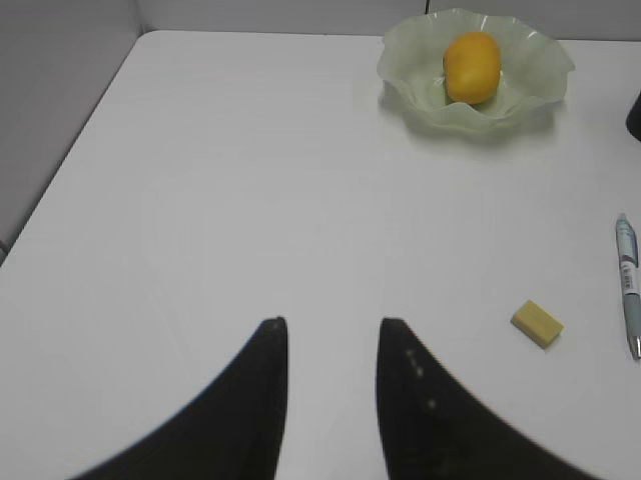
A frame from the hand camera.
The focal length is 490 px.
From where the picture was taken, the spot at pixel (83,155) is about 21in away.
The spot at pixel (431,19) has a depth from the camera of 24in.
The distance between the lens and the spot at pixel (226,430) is 3in.
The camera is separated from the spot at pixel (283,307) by 16in.
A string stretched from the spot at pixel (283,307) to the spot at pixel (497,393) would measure 7in.
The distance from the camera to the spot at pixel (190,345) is 15in.
